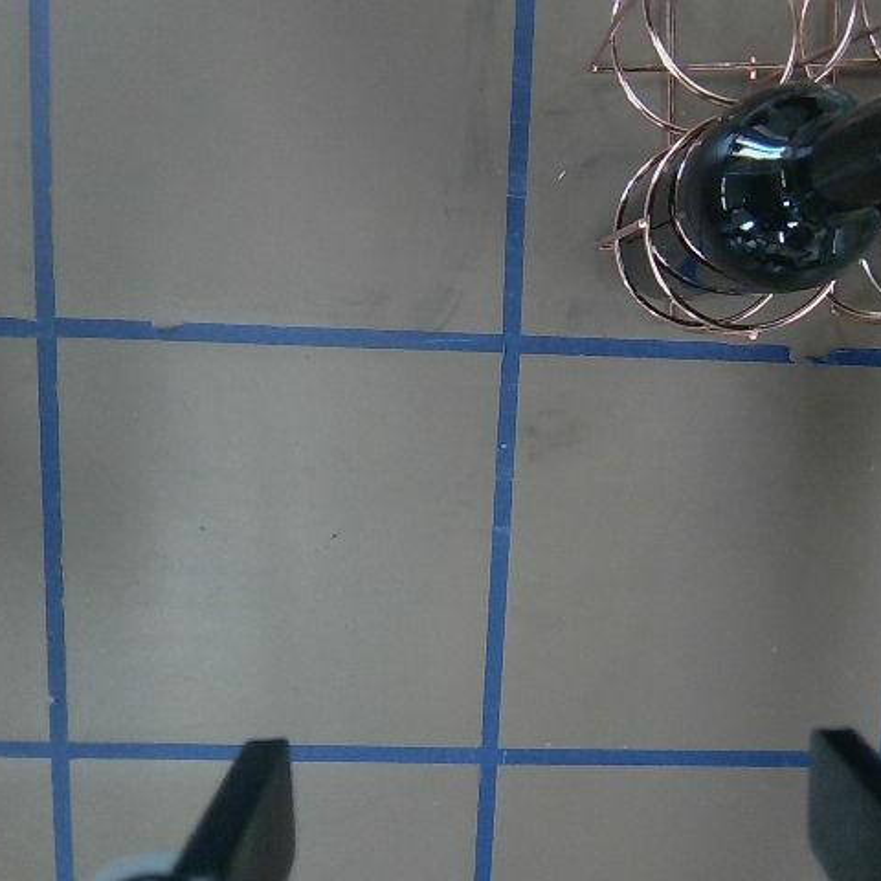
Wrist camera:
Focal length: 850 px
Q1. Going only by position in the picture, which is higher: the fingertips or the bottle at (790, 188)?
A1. the bottle at (790, 188)

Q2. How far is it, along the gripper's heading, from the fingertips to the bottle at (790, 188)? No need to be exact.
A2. 12 cm

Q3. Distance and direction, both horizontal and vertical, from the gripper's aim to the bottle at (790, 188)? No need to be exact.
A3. right: 9 cm; up: 13 cm

